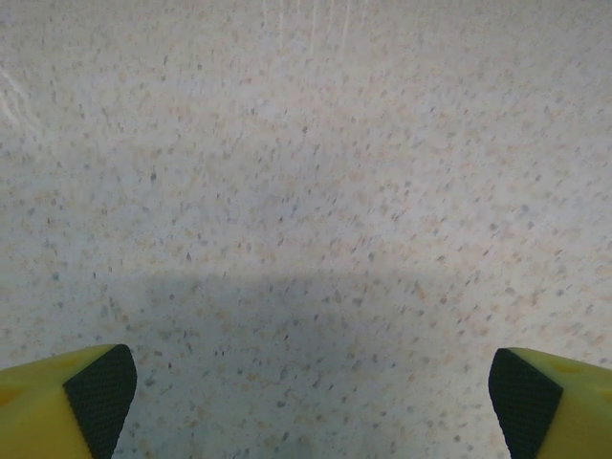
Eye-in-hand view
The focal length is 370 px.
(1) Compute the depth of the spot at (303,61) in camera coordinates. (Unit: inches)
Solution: 11.0 in
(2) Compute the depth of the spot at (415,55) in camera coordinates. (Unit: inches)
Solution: 11.6 in
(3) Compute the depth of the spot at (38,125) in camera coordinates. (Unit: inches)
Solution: 8.9 in
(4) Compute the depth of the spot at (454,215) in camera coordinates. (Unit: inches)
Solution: 8.2 in
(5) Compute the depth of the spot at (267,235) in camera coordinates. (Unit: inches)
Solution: 7.6 in
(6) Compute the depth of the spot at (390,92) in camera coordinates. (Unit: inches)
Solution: 10.5 in
